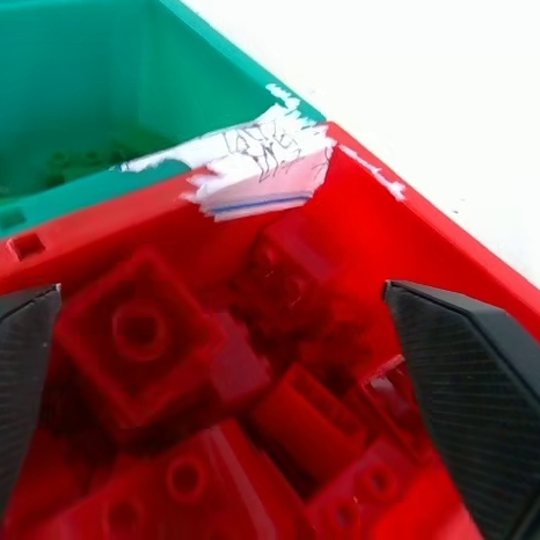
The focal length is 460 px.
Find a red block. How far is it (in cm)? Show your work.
Location: (133, 330)
Edge pixels: (99, 282), (183, 405)
Apparent span = √((183 − 99)² + (405 − 282)²) = 149 px
Physical span ≈ 4.3 cm
Depth = focal length × physical span ÷ apparent span = 460 × 4.3 ÷ 149 = 13.3 cm
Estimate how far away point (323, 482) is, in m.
0.141
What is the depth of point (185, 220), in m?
0.139
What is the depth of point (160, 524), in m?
0.112
